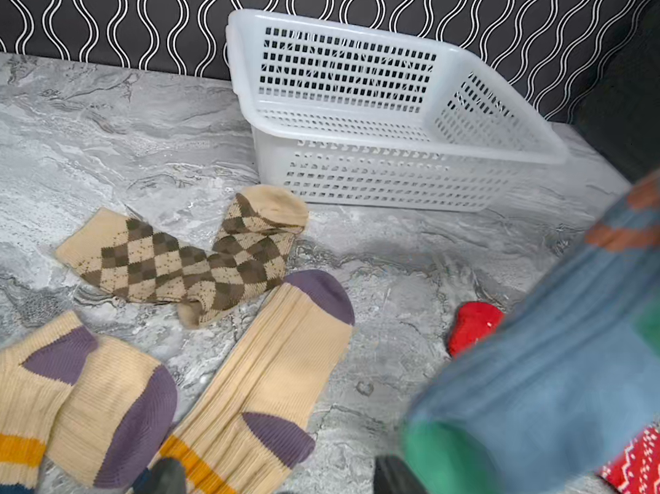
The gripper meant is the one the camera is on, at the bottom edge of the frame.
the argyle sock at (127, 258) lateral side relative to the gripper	Left
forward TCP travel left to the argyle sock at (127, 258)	25.3 cm
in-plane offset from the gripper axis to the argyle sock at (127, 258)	Left by 13.3 cm, down by 7.6 cm
